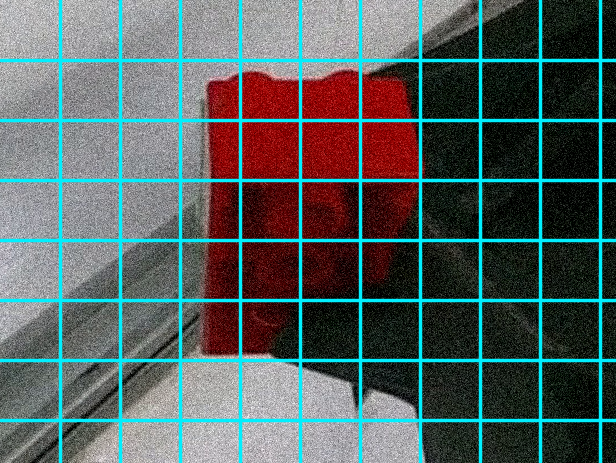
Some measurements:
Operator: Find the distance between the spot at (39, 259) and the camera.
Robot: 39.4 cm
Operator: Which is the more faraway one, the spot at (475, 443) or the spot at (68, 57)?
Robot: the spot at (68, 57)
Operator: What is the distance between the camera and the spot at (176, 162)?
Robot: 45.8 cm
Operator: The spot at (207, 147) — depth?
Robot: 13.6 cm
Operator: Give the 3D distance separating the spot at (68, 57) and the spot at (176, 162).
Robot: 8.6 cm
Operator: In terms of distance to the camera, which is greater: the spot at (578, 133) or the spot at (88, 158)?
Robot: the spot at (88, 158)
